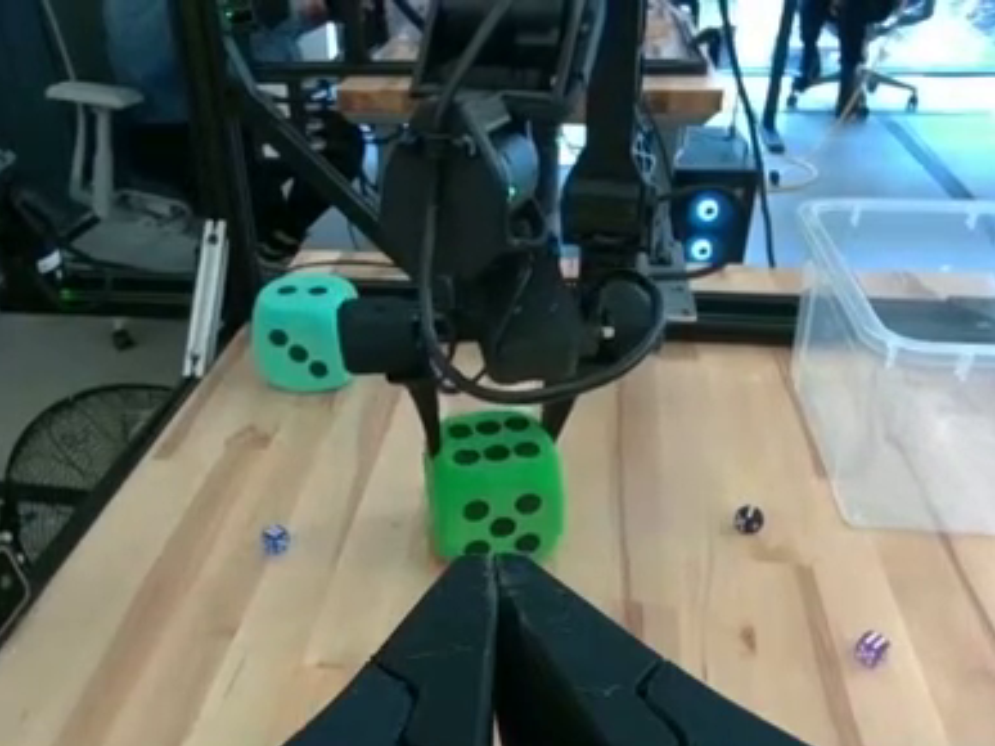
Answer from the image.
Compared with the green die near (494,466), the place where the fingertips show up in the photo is lower.
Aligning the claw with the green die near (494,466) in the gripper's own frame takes 30 mm right and 130 mm down.
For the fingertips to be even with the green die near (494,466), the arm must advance 374 mm.
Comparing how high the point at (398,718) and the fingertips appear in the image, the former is lower.
